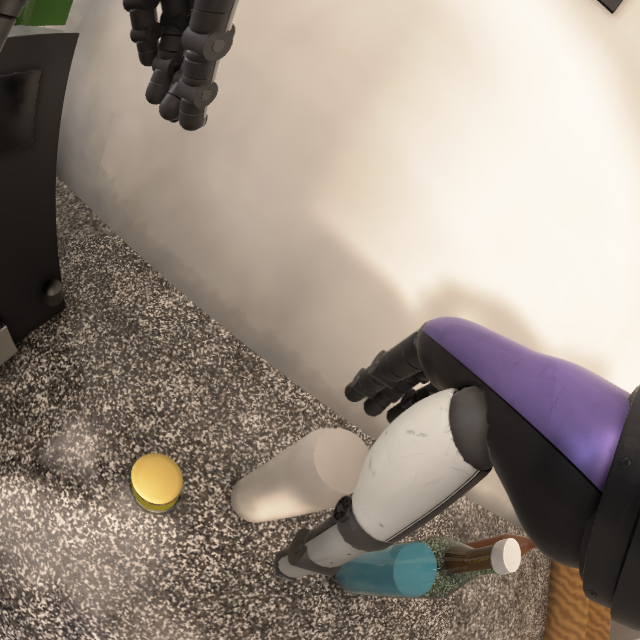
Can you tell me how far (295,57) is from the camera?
358 millimetres

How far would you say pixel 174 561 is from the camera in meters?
0.293

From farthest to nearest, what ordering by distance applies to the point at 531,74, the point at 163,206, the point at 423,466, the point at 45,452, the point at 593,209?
the point at 163,206 > the point at 593,209 > the point at 45,452 > the point at 531,74 > the point at 423,466

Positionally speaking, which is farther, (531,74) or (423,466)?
(531,74)

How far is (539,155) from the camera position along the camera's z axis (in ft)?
1.021

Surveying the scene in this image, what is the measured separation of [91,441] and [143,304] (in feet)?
0.946

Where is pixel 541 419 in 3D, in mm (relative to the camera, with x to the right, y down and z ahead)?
(70, 31, 75)

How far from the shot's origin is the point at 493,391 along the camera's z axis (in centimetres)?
10.3

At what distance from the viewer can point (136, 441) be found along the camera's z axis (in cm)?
37.8

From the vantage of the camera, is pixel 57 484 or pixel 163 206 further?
pixel 163 206

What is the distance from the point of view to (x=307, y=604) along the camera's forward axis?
1.072ft

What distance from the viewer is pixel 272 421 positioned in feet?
1.728

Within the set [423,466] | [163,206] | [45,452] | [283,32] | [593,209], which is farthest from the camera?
[163,206]

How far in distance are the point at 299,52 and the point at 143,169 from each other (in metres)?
0.457

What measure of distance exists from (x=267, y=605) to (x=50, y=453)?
388mm

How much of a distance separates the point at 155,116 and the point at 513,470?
30.52 inches

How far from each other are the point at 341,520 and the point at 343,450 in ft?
0.414

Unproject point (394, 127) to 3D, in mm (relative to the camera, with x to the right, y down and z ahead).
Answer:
(110, -284, 377)

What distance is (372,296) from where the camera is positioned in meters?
0.544

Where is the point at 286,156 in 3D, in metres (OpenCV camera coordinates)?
(-0.057, -0.277, 0.461)

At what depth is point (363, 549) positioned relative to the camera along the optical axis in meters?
0.129

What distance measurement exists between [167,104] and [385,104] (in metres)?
0.313

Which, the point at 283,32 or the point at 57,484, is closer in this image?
the point at 57,484
